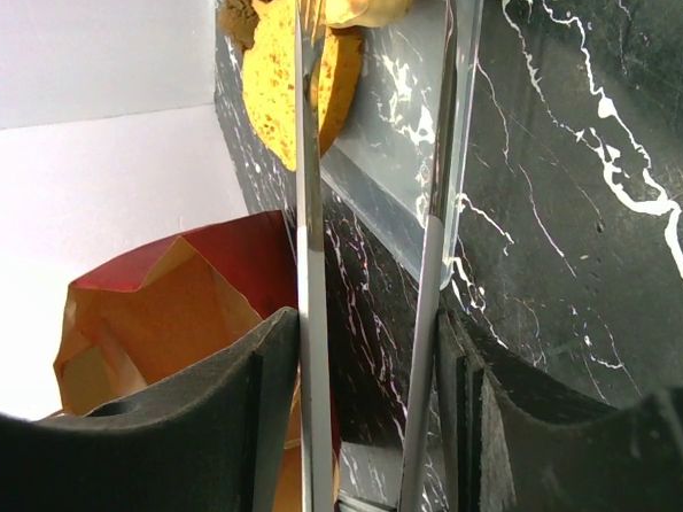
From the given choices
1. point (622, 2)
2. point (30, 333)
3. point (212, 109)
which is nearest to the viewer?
point (622, 2)

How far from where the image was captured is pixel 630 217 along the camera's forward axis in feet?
0.532

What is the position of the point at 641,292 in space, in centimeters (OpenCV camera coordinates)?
(10.6, 1.3, 16.5)

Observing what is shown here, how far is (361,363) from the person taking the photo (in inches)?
19.57

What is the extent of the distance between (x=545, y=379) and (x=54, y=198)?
3.086 ft

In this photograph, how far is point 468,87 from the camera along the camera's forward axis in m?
0.228

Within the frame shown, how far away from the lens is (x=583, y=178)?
17.8 cm

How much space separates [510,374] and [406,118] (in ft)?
0.748

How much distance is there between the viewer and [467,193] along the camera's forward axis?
0.251 meters

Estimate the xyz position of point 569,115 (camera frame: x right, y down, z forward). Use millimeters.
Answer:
(85, -52, 177)

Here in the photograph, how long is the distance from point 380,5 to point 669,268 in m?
0.174

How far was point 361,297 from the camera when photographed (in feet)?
1.471

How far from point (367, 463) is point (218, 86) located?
65.8cm

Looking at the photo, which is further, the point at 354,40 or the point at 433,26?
the point at 354,40

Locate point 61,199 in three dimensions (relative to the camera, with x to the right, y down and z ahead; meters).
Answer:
(-0.459, -0.094, 0.873)

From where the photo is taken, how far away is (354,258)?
0.441m

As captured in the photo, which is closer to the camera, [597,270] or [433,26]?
[597,270]

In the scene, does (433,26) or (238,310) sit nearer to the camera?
(433,26)

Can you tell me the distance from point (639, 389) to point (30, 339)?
85.0 centimetres

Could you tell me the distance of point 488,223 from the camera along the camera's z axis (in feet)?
0.794

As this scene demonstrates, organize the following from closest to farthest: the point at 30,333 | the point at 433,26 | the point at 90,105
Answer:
the point at 433,26 → the point at 30,333 → the point at 90,105

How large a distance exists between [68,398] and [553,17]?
39.3 centimetres

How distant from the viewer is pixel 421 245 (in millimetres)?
313
